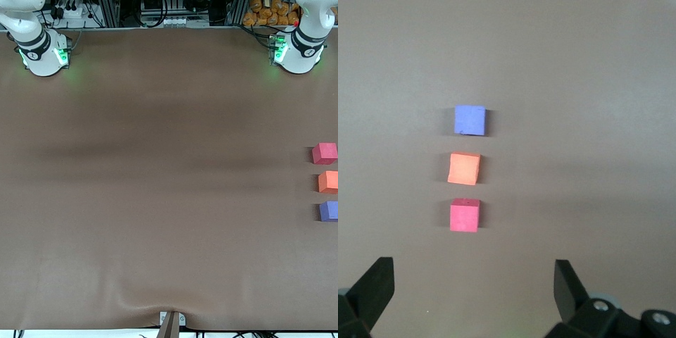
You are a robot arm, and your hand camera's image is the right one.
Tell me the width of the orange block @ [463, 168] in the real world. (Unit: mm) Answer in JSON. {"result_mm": 63}
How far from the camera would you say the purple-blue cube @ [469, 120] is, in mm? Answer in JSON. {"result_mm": 569}
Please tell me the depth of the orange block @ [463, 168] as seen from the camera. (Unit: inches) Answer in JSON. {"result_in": 23.0}
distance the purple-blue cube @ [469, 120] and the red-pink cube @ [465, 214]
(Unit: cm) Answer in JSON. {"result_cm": 20.6}
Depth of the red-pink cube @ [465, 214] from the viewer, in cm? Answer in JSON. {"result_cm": 60.0}
